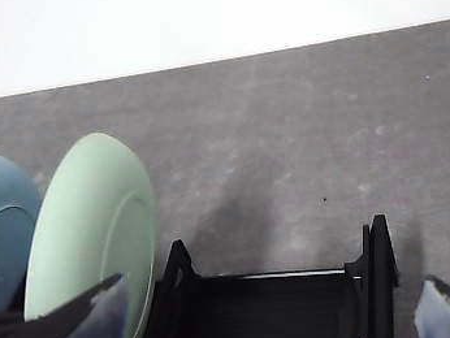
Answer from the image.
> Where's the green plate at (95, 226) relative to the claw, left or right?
Left.
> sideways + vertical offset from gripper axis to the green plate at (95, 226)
Left by 104 millimeters; down by 79 millimeters.
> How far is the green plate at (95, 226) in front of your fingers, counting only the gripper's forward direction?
193 millimeters.
